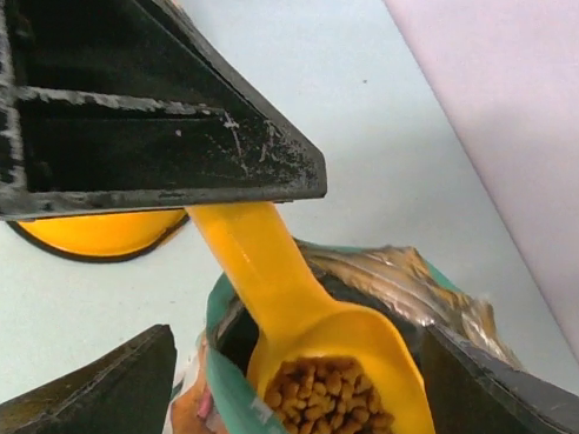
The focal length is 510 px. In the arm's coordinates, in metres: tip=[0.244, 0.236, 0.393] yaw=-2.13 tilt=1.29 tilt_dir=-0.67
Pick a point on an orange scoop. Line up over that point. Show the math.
Orange scoop: at (326, 332)
Where the gripper would land: (290, 338)
Error right in the image ~ 0.012 m
Error up in the image ~ 0.004 m
Image right, in the arm's axes = (cos(yaw), sin(yaw)) = (cos(-2.13), sin(-2.13)) = (-0.531, -0.848)
Image up, in the arm's axes = (-sin(yaw), cos(yaw)) = (0.848, -0.531)
Move = error right * image right + error up * image up = 0.012 * (-0.531, -0.848) + 0.004 * (0.848, -0.531) = (-0.003, -0.012) m
New position = tip + move = (0.244, 0.236) + (-0.003, -0.012) = (0.241, 0.224) m
Length of the move = sqrt((-0.003)**2 + (-0.012)**2) = 0.012 m
Lined up already (within 0.02 m)? 0.012 < 0.02, so yes
